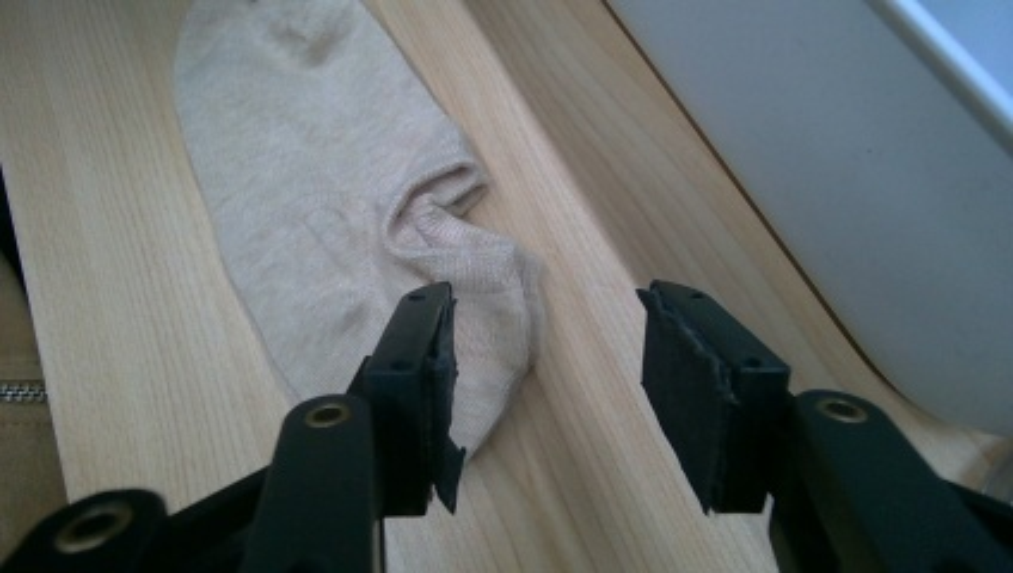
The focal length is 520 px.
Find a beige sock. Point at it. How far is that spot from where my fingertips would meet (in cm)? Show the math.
Where the fingertips would meet: pixel (546, 316), depth ≈ 11.2 cm
Beige sock: pixel (340, 173), depth ≈ 17.5 cm
Forward = object depth - fingertip depth = 17.5 - 11.2 = 6.3 cm
Right of the fingertips ≈ -6.5 cm
Down from the fingertips ≈ -4.5 cm
Straight-line distance = √(forward² + right² + down²) = √(6.3² + (-6.5)² + (-4.5)²) = 10.1 cm
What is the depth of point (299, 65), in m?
0.190
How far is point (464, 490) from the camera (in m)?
0.143
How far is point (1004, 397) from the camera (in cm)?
10.8
